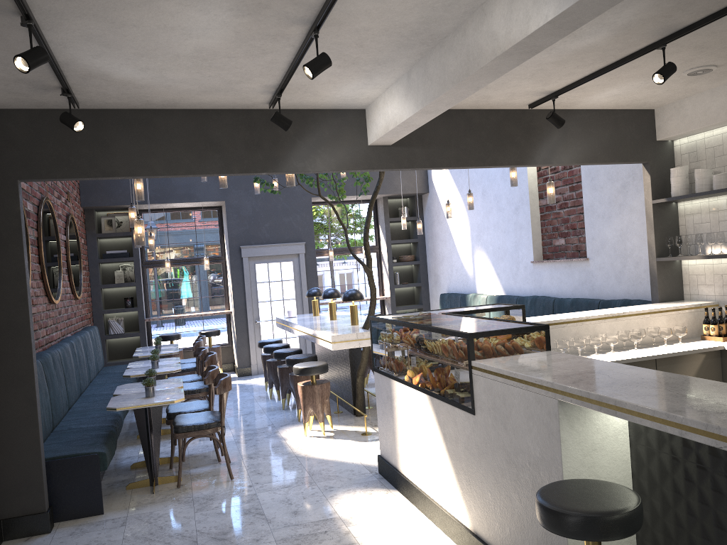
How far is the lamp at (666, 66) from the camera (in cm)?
398.4
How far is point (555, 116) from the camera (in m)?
5.087
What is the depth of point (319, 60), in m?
3.283
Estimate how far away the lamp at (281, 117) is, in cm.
447.2
